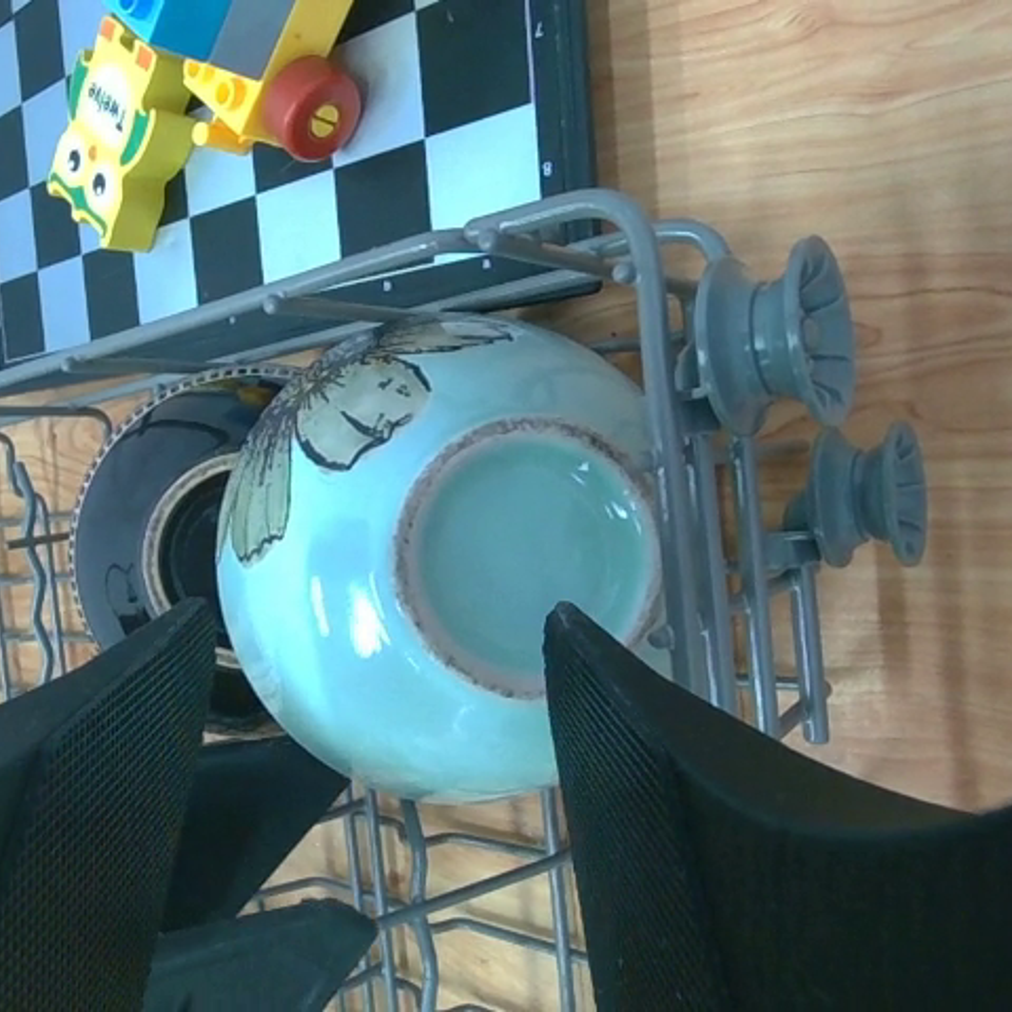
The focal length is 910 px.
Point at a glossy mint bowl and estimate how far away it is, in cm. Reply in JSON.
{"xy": [437, 500], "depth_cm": 16.8}
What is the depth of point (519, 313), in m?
0.26
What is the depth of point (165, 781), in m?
0.12
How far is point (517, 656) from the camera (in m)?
0.17
